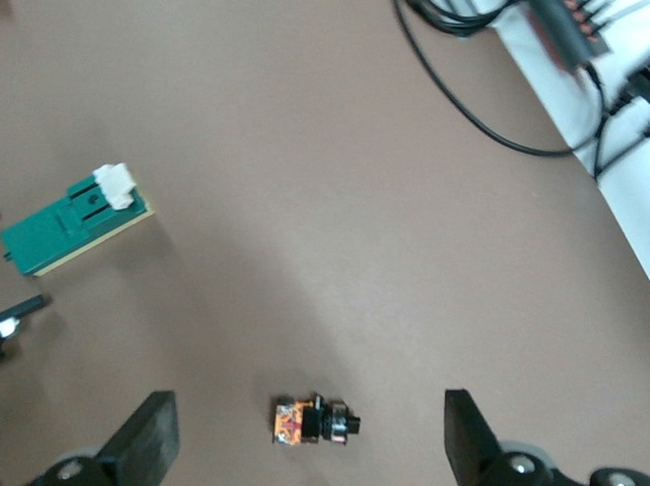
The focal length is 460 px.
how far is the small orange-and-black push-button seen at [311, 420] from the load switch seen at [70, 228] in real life My estimate is 27.1 centimeters.
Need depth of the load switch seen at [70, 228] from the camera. Depth: 40.6 centimeters.
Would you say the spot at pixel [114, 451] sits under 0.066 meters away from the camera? No
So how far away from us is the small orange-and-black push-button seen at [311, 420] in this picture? About 40.6 centimeters.
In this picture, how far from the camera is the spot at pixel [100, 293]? It's roughly 43.5 centimeters from the lens.
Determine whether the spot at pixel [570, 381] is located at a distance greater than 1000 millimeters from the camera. No
